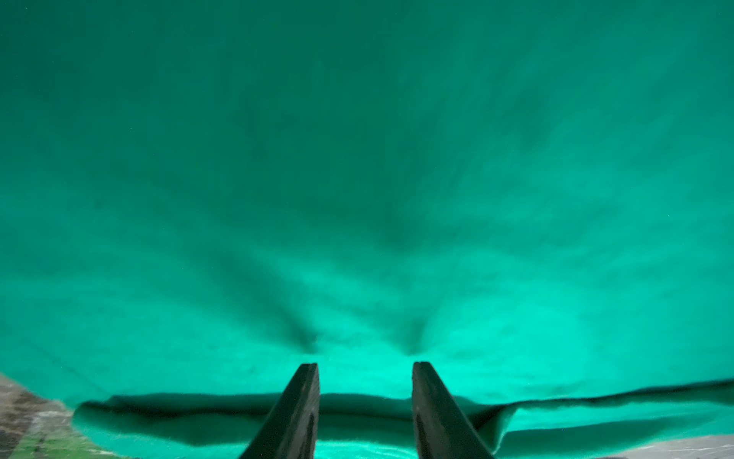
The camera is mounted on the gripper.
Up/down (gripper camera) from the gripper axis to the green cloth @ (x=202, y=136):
up
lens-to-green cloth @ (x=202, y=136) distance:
2 inches
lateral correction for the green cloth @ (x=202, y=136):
left
